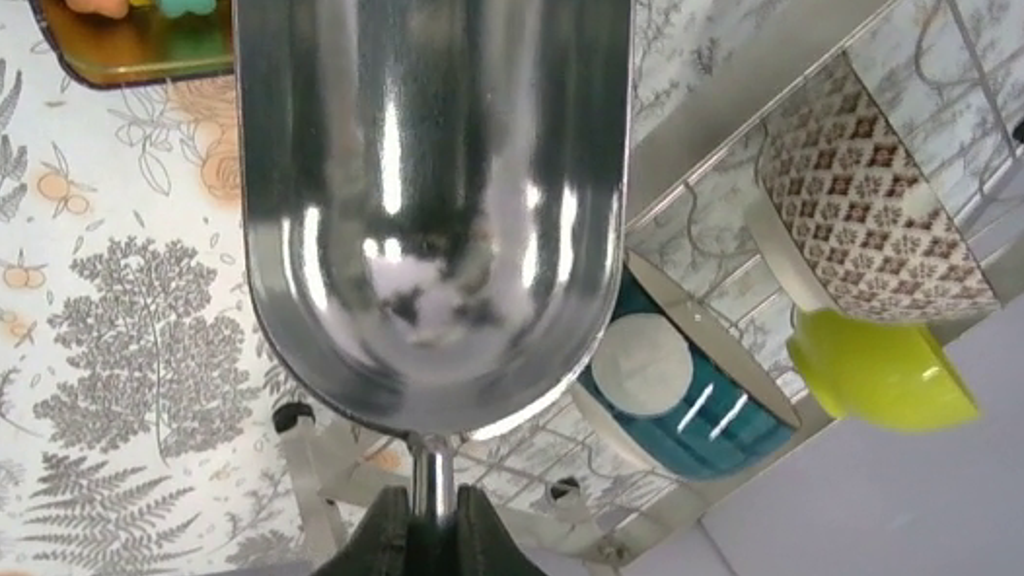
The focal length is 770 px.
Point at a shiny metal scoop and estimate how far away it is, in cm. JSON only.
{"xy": [435, 37], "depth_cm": 9.0}
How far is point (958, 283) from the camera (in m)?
0.277
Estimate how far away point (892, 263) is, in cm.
27.6
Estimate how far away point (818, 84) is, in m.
0.273
